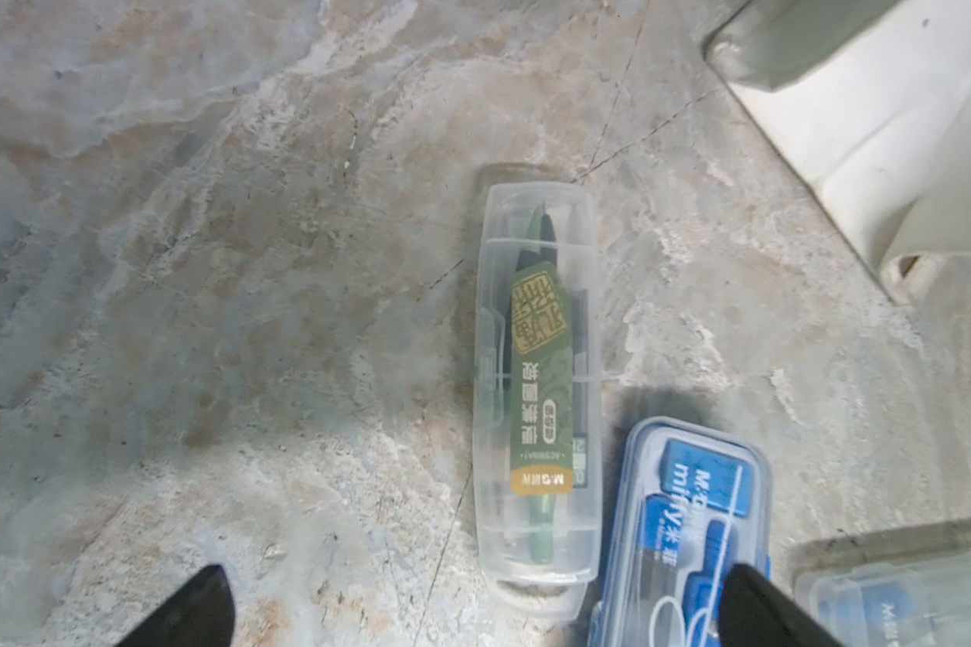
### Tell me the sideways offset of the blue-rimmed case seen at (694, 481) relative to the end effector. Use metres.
0.077 m right

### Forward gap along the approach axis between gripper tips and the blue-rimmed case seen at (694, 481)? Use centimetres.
about 7.1 cm

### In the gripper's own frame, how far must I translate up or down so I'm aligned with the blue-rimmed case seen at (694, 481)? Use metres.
0.051 m down

